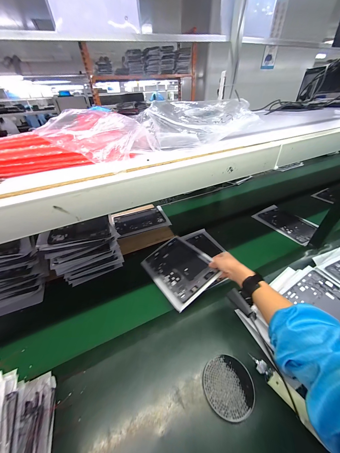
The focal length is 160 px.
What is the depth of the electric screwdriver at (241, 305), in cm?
41.1
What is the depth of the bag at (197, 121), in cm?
33.5
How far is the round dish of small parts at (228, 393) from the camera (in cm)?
39.8
